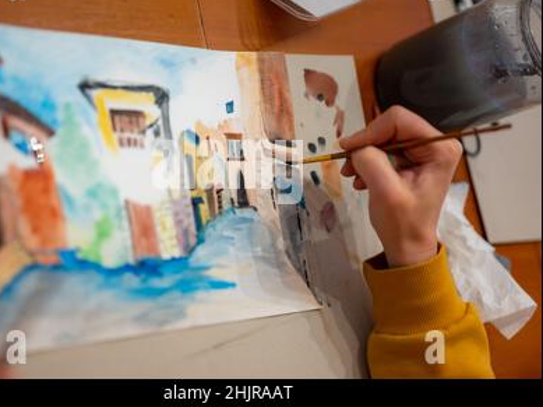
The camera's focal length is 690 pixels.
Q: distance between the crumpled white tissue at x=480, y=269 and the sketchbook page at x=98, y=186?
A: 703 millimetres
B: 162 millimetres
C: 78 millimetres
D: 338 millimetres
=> D
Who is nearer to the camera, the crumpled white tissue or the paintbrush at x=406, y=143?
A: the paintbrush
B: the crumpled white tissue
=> A
